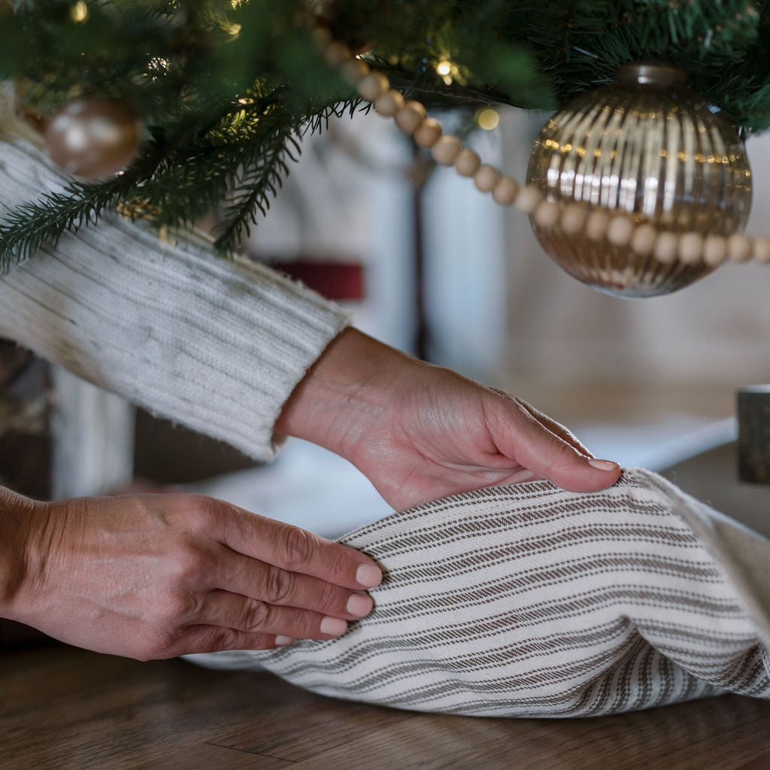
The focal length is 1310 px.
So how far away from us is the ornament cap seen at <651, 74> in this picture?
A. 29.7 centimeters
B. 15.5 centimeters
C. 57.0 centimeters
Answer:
C
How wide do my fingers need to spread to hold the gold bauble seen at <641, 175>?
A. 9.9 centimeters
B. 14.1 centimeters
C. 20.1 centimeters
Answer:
A
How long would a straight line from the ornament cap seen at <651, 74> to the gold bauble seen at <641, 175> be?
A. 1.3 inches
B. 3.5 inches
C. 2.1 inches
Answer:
C
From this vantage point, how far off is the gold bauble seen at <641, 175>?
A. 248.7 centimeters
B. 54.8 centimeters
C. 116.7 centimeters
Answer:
B
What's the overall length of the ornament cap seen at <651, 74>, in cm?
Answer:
3.0 centimeters
